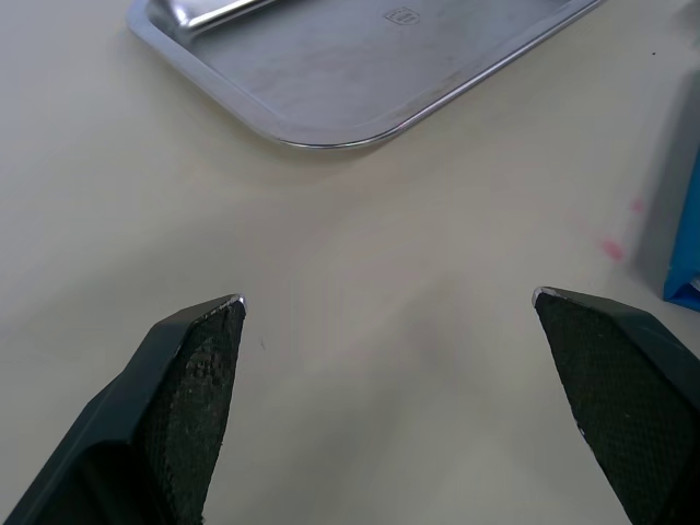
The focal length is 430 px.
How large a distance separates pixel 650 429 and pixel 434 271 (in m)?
0.110

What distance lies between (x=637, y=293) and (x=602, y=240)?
0.089 ft

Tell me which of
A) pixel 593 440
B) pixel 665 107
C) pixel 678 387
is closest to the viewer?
pixel 678 387

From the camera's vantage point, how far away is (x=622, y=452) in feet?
0.235

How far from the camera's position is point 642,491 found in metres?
0.067

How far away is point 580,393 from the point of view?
0.280ft

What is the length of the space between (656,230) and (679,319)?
0.044m

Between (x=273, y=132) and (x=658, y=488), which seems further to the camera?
(x=273, y=132)

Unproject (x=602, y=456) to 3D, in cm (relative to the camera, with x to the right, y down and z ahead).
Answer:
(4.6, 3.6, 7.8)

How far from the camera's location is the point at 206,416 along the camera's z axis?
0.246 ft

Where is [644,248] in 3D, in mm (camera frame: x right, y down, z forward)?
(127, -6, 183)

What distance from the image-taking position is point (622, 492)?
72 mm

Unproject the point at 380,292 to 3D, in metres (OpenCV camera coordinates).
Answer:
(0.011, 0.012, 0.167)

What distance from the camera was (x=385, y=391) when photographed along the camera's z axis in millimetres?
140

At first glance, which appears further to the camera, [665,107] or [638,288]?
[665,107]

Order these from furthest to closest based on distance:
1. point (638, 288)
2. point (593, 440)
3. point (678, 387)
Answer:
1. point (638, 288)
2. point (593, 440)
3. point (678, 387)

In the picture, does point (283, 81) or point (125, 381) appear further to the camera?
point (283, 81)

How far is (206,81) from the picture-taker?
0.771ft

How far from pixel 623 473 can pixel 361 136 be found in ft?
0.557

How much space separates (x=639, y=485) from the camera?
0.068 m

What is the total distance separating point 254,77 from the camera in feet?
0.852
